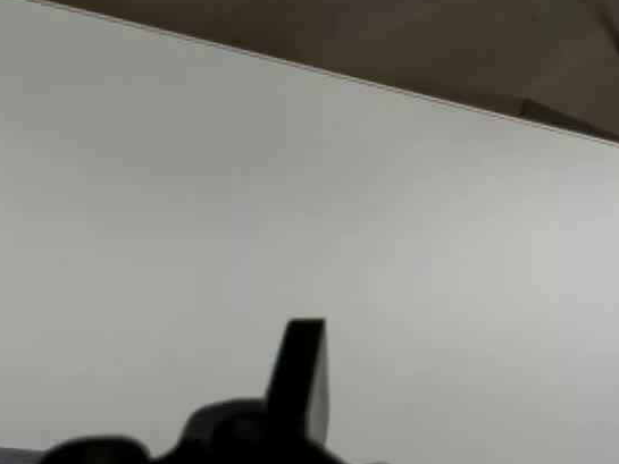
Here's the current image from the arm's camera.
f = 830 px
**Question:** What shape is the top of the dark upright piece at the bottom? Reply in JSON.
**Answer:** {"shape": "rectangular"}

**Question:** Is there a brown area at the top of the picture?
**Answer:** Yes, there is.

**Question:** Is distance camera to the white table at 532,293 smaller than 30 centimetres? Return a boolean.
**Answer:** False

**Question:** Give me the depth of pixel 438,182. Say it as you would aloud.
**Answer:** Fifty centimetres.

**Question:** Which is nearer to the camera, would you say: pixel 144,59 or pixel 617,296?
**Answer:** Pixel 144,59.

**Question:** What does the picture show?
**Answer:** A plain, pale grey surface with a brown area beyond its slanted edge, and dark, blurry gripper parts at the bottom.

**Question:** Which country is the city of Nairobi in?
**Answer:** Kenya

